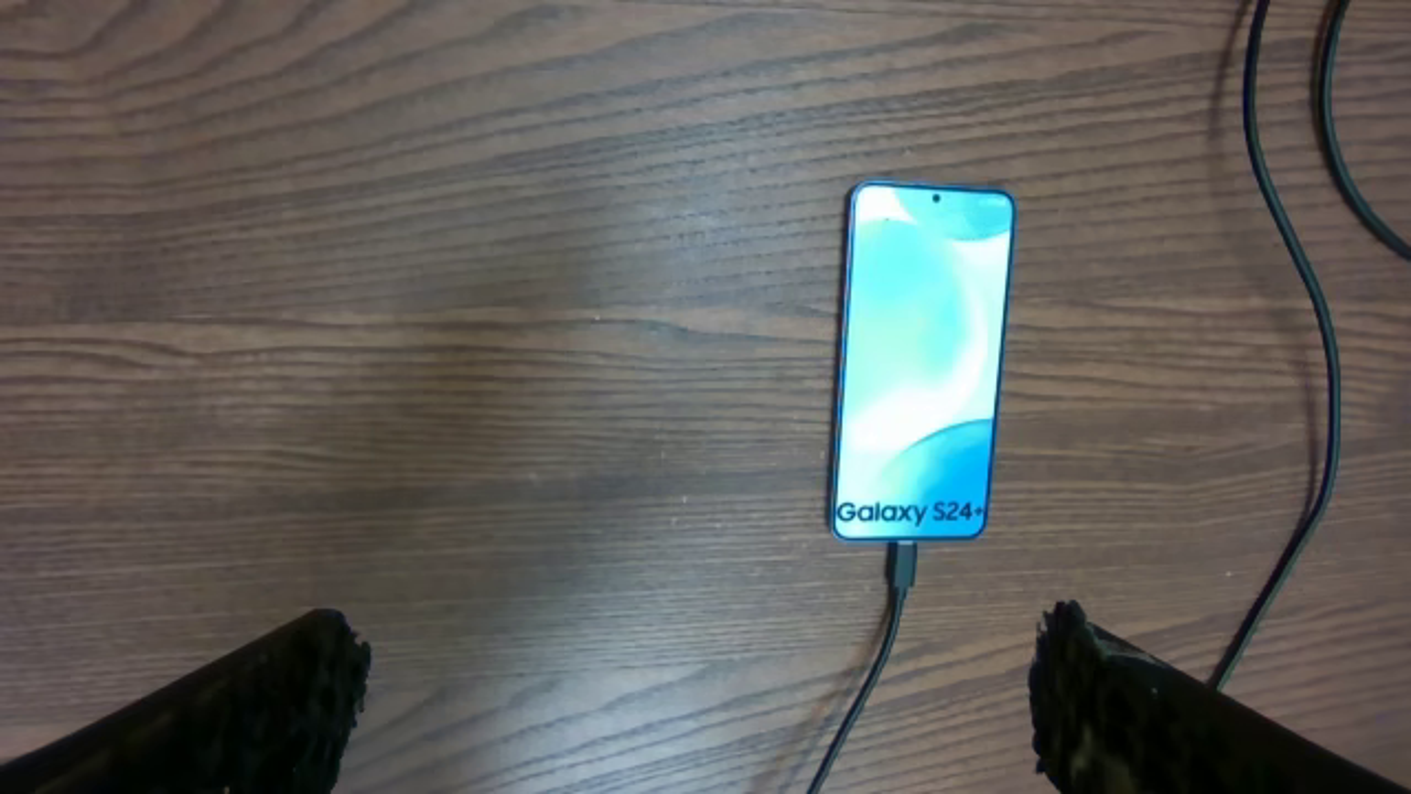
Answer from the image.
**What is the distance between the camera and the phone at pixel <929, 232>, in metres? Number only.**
0.308

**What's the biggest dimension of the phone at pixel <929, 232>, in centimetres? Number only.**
15.7

